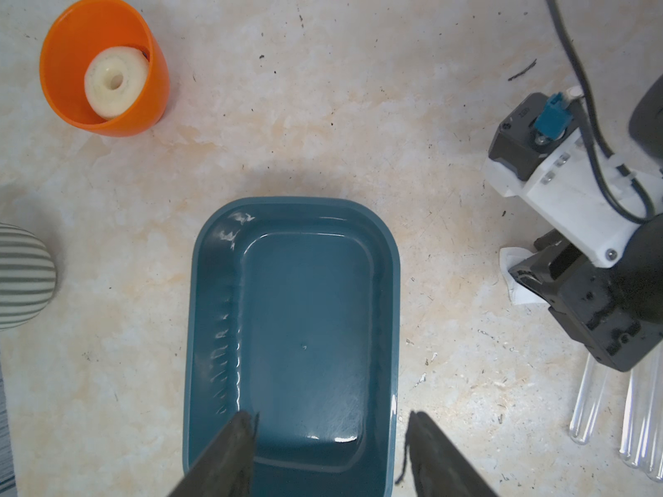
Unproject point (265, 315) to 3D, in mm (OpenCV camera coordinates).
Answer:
(-64, 62, 263)

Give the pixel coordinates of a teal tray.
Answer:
(293,204)

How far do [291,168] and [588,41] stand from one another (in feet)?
0.942

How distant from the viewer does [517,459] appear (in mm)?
244

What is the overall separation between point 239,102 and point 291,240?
0.472ft

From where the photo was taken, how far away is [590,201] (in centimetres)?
15.1

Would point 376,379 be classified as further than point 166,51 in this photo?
No

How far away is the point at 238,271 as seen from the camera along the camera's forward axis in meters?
0.264

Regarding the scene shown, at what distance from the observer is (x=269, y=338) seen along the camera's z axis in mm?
261

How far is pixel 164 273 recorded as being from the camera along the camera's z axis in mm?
276

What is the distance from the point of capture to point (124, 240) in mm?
281

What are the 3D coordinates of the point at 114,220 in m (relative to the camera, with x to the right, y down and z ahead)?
(-0.228, -0.027, 0.283)

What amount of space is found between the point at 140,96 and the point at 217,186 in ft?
0.292

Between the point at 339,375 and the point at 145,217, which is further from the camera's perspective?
the point at 145,217

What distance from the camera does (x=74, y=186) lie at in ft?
0.948

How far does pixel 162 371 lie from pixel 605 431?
16.23 inches

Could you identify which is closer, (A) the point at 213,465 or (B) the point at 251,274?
(A) the point at 213,465

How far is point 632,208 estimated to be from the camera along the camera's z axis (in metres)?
0.148
